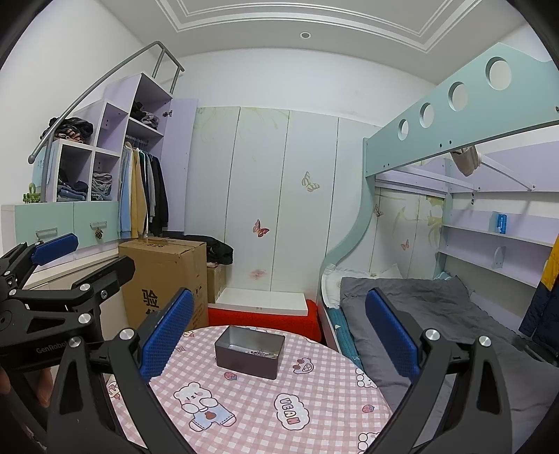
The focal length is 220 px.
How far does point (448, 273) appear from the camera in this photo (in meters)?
1.472

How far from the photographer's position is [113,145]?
0.986 m

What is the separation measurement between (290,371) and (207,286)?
40.85 inches

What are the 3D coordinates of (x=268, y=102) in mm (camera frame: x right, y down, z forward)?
(-84, -1003, 1531)

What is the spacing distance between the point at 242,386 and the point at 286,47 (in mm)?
2271

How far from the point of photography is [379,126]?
60.08 inches

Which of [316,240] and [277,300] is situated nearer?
[277,300]

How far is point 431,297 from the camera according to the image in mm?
1146

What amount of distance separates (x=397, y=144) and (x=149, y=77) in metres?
1.642

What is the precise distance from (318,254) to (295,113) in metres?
1.120

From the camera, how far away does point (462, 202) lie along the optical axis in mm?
1358

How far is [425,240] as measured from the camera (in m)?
1.583

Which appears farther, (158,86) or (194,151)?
(194,151)

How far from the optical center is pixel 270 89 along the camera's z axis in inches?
59.84

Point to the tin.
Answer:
(250, 351)

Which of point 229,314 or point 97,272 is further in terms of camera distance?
point 229,314

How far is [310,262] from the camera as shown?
64.49 inches

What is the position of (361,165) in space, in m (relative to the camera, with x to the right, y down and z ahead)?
(0.644, -0.484, 1.552)
